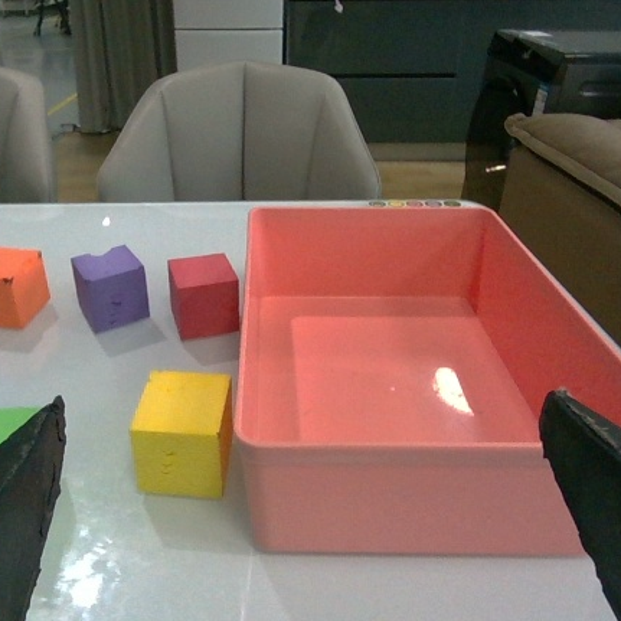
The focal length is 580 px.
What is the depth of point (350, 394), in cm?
49.5
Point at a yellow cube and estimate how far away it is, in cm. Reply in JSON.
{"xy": [182, 422], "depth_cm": 37.9}
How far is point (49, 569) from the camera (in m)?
0.359
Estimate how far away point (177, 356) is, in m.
0.549
